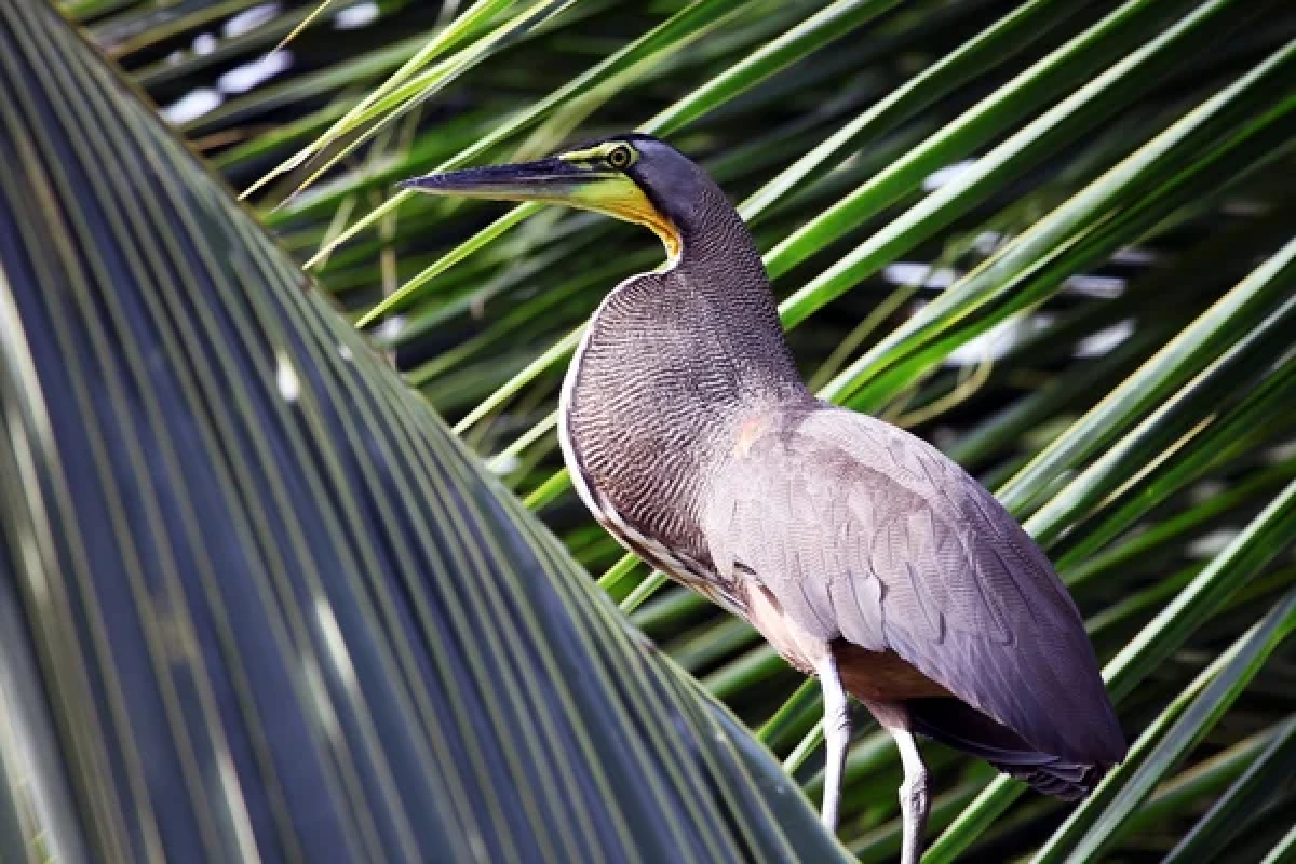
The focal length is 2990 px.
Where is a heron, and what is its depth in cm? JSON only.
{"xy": [802, 497], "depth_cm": 169.0}
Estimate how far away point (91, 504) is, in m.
1.005
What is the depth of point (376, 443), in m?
1.080
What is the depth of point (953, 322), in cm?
150.9
